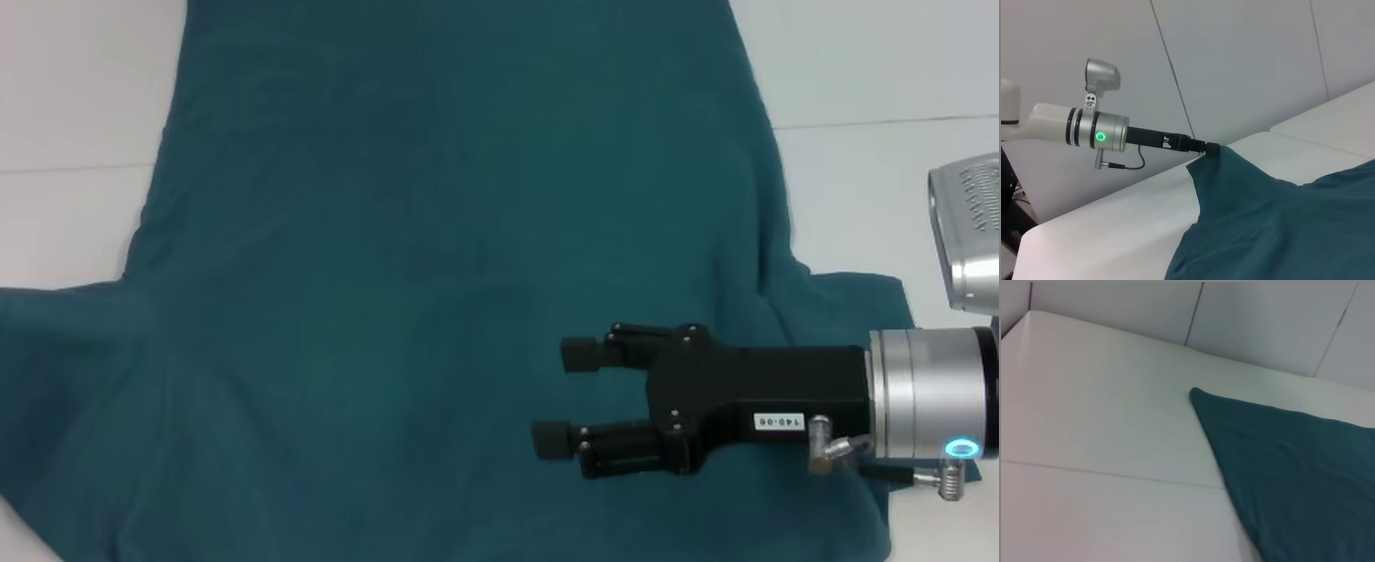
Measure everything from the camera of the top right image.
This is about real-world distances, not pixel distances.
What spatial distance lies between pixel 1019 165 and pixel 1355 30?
0.893 m

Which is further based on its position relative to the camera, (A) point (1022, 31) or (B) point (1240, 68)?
(B) point (1240, 68)

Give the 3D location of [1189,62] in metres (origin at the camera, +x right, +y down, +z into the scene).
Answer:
(-0.004, -0.187, 0.834)

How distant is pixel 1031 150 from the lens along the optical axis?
0.780 m

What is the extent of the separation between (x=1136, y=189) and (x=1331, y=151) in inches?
16.14

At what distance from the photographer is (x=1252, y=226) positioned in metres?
0.480

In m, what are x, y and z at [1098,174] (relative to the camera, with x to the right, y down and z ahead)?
(-0.217, 0.077, 0.836)

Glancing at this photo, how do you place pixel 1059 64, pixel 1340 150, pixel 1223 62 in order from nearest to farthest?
pixel 1340 150, pixel 1059 64, pixel 1223 62

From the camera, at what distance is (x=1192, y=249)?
0.471 metres

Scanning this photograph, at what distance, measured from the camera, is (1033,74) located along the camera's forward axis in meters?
0.742

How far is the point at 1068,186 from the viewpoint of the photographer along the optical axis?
2.697ft

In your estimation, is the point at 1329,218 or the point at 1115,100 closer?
the point at 1329,218

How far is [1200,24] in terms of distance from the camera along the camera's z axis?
81.9 cm

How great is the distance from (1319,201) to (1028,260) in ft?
1.647

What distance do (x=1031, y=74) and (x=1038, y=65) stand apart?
2.3 cm

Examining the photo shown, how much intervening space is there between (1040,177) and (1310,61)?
718 millimetres

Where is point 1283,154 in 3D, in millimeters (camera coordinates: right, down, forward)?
(181, 27, 701)

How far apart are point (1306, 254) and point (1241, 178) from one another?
0.561 ft

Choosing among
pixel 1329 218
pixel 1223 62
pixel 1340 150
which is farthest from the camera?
pixel 1223 62

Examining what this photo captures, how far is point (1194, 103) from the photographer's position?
862mm

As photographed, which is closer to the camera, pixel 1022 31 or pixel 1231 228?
pixel 1231 228

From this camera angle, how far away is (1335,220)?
444 mm

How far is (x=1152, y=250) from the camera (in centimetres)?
53.1
